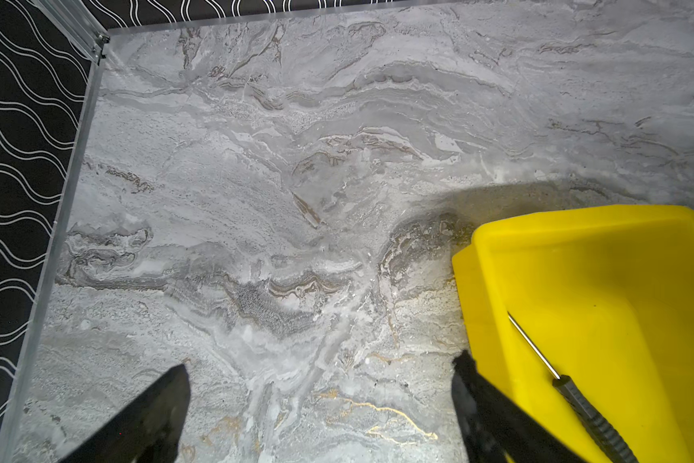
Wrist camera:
> What's the left-right separation from the fingertips to the screwdriver at (607,437), in metres?
right by 0.231m
> Is the yellow bin at (601,278) on the left or right of the gripper as seen in the photo?
right
> Wrist camera view: which way, up or down, to aim the gripper at the screwdriver at (607,437)?
down
> Along the direction of approach, how far does the yellow bin at (601,278) lie ahead of the tips, in metres?
roughly 0.162m
